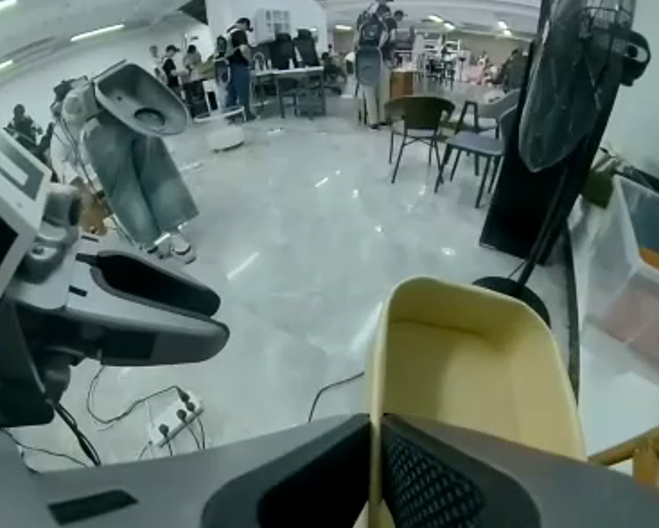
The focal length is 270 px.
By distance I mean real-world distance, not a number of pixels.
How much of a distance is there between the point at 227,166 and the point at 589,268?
3.003m

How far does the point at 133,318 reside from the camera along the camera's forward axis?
0.430 feet

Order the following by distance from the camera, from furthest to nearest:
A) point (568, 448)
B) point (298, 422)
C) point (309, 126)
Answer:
point (309, 126) > point (298, 422) > point (568, 448)

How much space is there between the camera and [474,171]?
7.115 feet

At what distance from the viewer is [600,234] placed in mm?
663

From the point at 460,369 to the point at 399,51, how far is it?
3.987m

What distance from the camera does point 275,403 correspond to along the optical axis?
0.900 metres

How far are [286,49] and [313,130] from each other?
180.7 cm

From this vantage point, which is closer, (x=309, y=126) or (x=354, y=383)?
(x=354, y=383)

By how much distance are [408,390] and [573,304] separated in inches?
53.22

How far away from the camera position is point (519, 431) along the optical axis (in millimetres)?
121

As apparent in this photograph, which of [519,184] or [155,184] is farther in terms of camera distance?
[155,184]

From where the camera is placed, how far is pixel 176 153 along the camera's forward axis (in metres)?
3.452

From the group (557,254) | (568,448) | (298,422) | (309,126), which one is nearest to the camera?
(568,448)

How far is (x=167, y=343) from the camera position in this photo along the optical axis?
0.465ft

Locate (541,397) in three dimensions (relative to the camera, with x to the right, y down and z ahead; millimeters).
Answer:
(122, 79, 119)

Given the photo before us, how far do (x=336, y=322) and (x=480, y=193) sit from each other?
4.480ft

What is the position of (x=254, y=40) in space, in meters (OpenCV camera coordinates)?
(-1.349, -3.666, 3.830)

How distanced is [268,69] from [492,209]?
4.475 metres

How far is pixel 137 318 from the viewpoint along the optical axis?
0.133 m

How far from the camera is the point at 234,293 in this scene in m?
1.342

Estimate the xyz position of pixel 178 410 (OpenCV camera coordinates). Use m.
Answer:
(-0.559, 0.512, 0.863)

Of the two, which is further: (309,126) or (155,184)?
(309,126)
